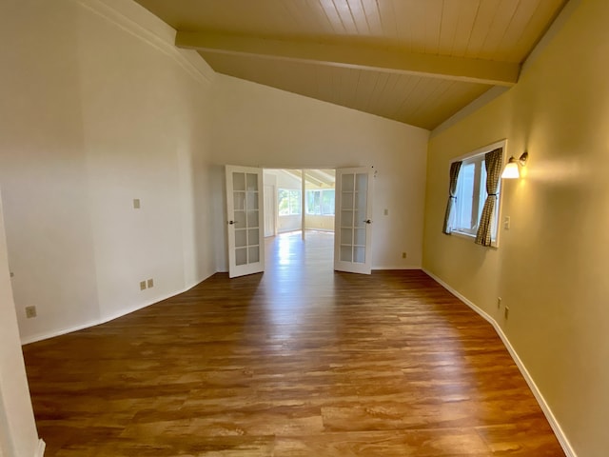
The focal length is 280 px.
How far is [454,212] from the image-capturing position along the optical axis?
13.6 feet

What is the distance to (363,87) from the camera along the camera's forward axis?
12.9 feet

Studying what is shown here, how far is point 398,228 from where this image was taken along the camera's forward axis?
5258 mm

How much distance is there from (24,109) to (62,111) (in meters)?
0.26

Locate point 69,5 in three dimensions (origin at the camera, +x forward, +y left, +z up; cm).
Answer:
(263, 224, 213)

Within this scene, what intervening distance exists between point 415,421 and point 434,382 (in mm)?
464

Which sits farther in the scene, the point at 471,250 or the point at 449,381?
the point at 471,250

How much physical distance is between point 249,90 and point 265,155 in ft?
3.82

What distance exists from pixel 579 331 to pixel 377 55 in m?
2.77

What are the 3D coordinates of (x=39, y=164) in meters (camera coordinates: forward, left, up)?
(2.55, 2.46, 0.60)

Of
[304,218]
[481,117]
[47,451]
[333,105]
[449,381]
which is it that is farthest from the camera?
[304,218]

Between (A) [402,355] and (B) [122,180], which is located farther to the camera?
(B) [122,180]

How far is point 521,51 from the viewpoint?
2428 millimetres

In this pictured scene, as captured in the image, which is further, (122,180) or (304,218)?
(304,218)

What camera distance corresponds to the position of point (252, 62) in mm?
4070

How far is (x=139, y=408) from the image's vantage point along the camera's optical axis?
182 cm

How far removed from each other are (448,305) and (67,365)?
406 centimetres

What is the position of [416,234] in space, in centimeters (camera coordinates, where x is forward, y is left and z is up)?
(527, -214, -12)

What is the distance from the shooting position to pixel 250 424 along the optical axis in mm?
1701

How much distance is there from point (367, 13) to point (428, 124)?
9.53 feet

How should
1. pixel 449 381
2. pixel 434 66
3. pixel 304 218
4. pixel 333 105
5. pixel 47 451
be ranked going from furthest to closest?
pixel 304 218 → pixel 333 105 → pixel 434 66 → pixel 449 381 → pixel 47 451

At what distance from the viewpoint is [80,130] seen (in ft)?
9.09

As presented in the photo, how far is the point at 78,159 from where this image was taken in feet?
9.12
